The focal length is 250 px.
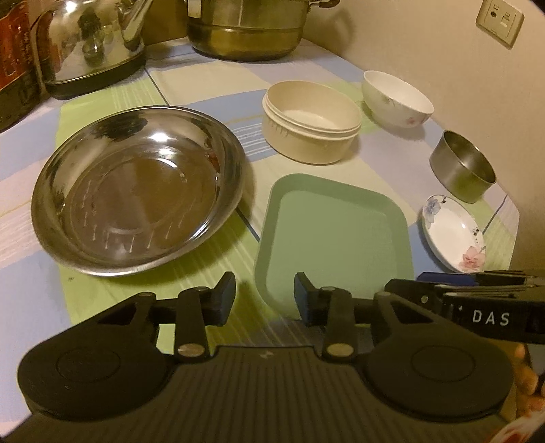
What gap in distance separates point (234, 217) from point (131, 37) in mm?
377

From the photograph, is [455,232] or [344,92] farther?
[344,92]

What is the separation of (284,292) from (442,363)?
0.489ft

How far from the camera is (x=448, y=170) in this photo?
0.934ft

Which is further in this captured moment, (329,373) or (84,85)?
(84,85)

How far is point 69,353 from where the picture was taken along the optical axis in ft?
0.152

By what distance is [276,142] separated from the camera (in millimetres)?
273

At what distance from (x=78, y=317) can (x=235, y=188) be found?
17.1cm

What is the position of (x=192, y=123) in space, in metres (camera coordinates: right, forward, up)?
(-0.082, 0.260, 0.101)

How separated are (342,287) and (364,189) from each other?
0.108 m

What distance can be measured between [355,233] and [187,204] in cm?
15.6

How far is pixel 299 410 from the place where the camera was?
1.60 inches

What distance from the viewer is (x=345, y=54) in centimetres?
54.5

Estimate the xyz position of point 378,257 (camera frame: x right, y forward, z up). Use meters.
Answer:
(0.102, 0.216, -0.038)

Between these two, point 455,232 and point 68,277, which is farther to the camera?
point 455,232

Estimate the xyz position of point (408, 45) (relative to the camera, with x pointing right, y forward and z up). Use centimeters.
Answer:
(30.6, 39.7, 36.9)

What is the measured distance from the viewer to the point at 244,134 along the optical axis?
11.62 inches

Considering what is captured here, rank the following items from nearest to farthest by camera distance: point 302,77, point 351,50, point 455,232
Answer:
point 455,232, point 302,77, point 351,50

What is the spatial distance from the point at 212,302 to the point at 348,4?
70.5 cm

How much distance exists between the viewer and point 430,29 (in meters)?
0.335

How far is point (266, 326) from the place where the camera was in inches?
6.93

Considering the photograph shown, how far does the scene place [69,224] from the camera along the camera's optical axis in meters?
0.179

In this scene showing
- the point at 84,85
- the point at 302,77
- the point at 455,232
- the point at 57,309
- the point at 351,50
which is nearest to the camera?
the point at 57,309
